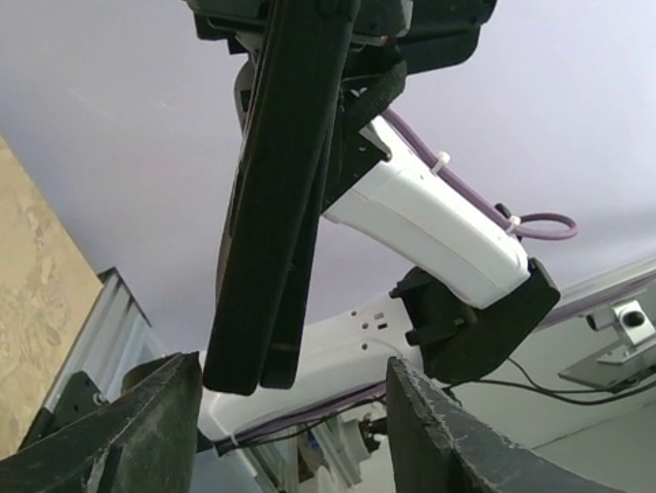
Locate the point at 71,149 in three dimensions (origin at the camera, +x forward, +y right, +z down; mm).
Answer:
(705, -309, -116)

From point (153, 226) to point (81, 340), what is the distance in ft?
0.595

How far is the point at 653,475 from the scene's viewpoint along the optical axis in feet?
8.698

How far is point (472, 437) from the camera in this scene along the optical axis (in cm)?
9.1

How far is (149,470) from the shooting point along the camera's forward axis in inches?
3.88

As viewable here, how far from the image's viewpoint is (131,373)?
565 mm

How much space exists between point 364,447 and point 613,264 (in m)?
0.960

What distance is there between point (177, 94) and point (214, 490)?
53.2 centimetres

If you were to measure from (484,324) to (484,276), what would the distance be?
1.88 inches

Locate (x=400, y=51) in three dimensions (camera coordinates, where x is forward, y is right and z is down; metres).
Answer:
(0.286, 0.035, -0.094)

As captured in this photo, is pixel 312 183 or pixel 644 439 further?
pixel 644 439

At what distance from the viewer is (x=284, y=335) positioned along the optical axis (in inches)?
4.75

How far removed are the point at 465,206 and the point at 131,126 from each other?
0.459 meters

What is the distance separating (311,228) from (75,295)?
63.6cm

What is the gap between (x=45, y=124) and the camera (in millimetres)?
689

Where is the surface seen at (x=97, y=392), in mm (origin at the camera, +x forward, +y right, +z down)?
(614, -246, 155)

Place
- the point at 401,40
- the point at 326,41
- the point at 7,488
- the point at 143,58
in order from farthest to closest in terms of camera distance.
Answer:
the point at 143,58, the point at 401,40, the point at 326,41, the point at 7,488

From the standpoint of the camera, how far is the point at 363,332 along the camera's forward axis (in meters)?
0.490

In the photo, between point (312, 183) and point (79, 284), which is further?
point (79, 284)

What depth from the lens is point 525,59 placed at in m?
0.723

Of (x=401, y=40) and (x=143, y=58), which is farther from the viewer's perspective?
(x=143, y=58)

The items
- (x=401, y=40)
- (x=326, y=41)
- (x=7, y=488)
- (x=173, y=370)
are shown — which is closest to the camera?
(x=7, y=488)

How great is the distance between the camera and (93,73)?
668 mm
